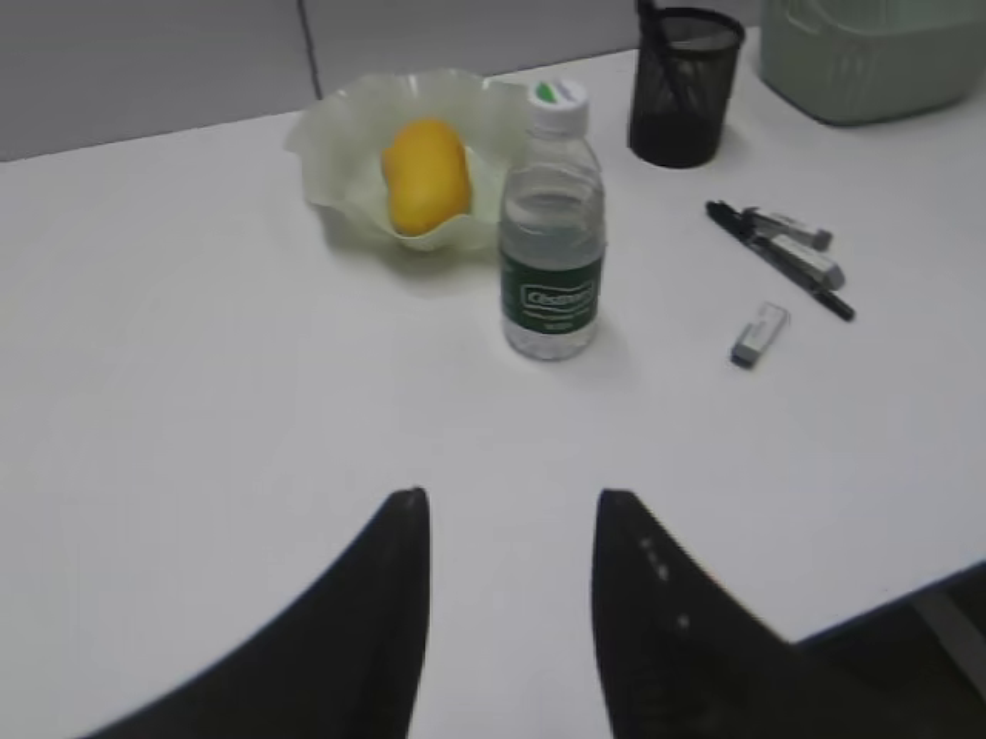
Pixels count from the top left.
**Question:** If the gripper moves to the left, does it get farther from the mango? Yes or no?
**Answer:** no

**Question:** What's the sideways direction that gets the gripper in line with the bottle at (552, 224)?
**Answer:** right

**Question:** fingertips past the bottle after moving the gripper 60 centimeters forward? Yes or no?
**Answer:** yes

